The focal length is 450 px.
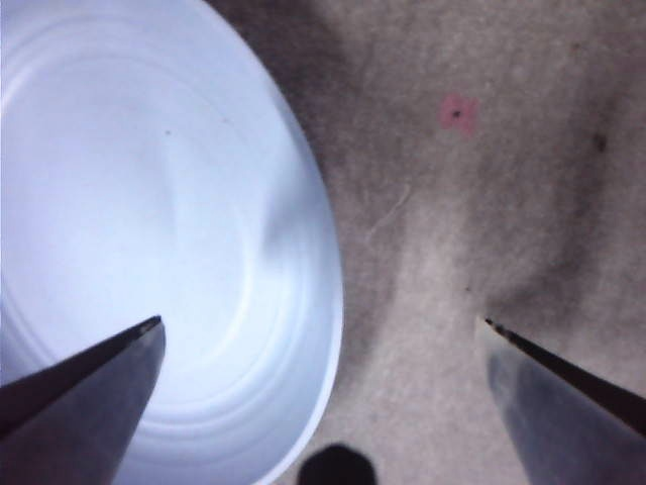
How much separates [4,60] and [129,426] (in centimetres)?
15.3

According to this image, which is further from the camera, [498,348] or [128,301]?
[128,301]

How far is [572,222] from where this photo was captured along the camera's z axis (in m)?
0.13

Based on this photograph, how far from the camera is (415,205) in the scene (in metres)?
0.14

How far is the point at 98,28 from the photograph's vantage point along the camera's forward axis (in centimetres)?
16.3

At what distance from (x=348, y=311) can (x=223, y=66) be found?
3.65 inches

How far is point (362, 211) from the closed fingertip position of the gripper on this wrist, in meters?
0.04

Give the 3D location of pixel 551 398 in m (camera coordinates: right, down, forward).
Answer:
(0.049, 0.035, 0.101)

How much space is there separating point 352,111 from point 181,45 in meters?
0.06

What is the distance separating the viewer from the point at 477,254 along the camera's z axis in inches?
5.56

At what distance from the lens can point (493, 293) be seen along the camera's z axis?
0.14 meters

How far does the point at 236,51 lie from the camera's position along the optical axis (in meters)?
0.14

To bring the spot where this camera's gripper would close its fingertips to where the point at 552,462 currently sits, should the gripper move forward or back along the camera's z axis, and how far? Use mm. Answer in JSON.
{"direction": "back", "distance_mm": 33}

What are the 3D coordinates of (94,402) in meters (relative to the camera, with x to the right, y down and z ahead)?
(-0.049, 0.033, 0.095)

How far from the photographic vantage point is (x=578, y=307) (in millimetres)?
135

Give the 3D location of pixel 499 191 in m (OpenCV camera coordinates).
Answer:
(0.049, -0.015, 0.134)

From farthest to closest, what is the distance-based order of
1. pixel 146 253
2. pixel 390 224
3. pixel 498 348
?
1. pixel 146 253
2. pixel 390 224
3. pixel 498 348

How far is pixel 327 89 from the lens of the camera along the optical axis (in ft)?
0.47

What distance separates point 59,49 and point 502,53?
157 mm

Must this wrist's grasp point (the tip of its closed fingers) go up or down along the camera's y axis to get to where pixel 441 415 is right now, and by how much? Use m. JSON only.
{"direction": "down", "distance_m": 0.035}

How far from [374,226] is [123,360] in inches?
3.28

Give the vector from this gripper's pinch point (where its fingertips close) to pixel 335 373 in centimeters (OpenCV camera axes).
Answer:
(0.2, 1.9, 2.0)

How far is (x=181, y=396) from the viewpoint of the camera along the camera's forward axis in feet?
0.65

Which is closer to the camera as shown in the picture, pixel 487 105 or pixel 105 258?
pixel 487 105

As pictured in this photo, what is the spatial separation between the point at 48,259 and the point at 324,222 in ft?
0.45

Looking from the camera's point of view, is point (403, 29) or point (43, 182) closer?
point (403, 29)

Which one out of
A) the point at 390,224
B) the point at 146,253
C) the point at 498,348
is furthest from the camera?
the point at 146,253
